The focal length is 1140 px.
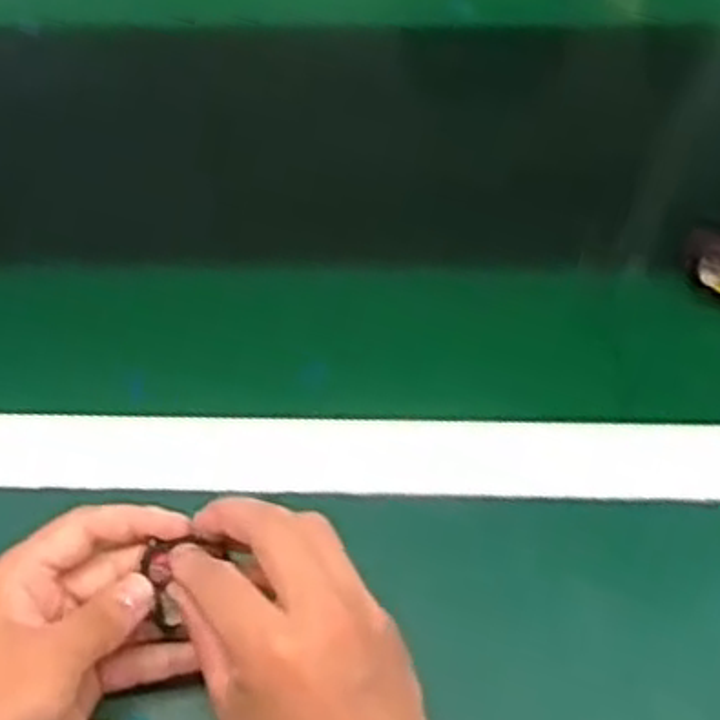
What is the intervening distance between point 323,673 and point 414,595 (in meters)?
0.168

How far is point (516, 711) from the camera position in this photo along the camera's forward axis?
21.17 inches

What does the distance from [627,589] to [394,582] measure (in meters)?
0.109

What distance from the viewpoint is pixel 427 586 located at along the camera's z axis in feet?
1.821

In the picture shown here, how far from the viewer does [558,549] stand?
55.7cm

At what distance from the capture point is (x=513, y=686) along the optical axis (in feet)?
1.779

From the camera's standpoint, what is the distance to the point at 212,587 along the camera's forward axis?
41.8 cm

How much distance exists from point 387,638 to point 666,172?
0.663 metres

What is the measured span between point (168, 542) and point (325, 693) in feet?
0.337

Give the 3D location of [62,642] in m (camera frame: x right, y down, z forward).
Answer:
(-0.115, 0.110, 0.429)

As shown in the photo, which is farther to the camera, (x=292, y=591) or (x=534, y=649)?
(x=534, y=649)

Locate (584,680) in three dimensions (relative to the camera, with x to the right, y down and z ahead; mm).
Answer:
(104, 150, 540)

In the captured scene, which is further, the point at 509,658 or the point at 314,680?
the point at 509,658

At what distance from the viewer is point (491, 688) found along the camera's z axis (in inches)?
21.34

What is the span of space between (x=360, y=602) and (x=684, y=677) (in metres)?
0.197

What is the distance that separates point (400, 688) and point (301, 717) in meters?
0.042

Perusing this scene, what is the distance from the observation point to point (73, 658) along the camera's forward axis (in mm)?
427

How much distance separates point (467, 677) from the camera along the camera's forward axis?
0.544m

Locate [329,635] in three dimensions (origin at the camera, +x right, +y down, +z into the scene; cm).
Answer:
(-1.1, 9.7, 39.6)

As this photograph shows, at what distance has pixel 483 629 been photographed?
0.551 meters
